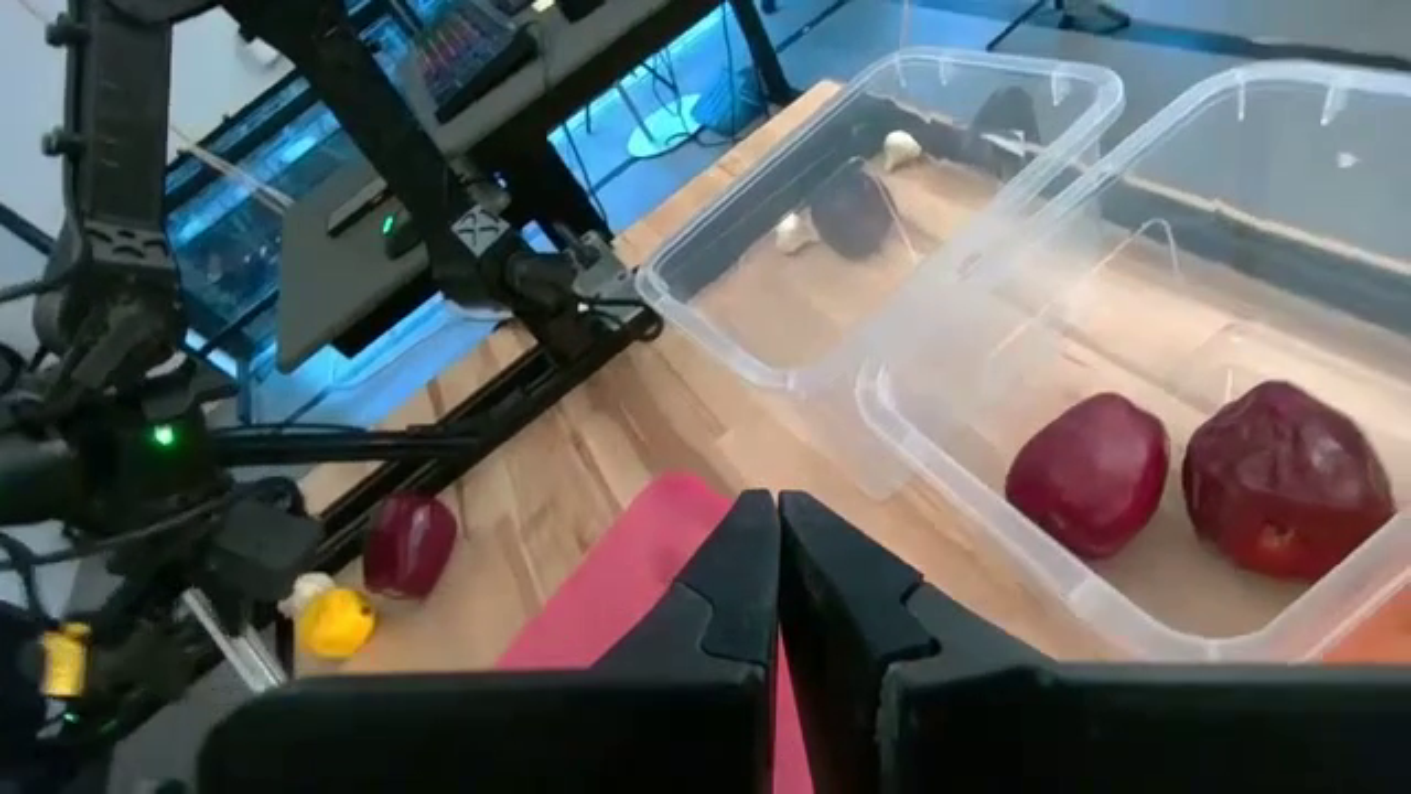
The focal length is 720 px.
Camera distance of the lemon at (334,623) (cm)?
About 57.8 cm.
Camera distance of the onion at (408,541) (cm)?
About 56.9 cm.
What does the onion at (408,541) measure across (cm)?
About 6.3 cm.
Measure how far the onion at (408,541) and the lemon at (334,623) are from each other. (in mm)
~96 mm
